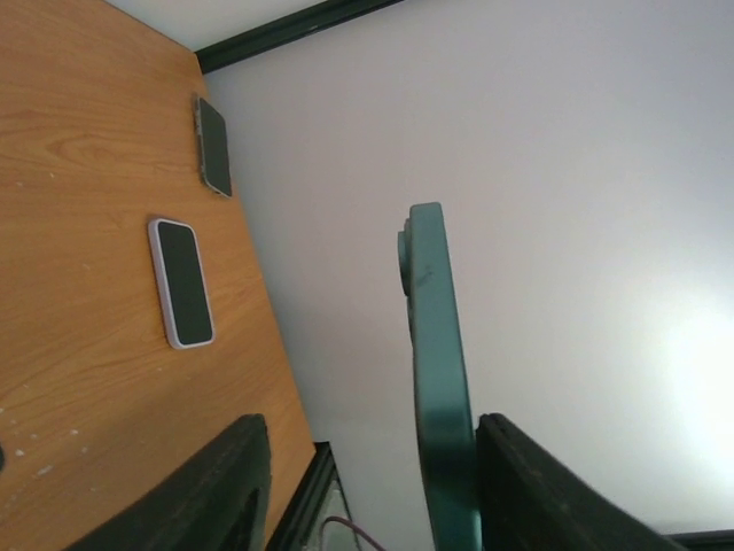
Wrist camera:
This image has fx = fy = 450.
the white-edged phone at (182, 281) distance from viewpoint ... 525 mm
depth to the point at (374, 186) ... 763 mm
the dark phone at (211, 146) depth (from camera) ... 678 mm
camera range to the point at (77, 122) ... 438 mm
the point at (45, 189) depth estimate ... 385 mm
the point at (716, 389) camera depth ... 719 mm
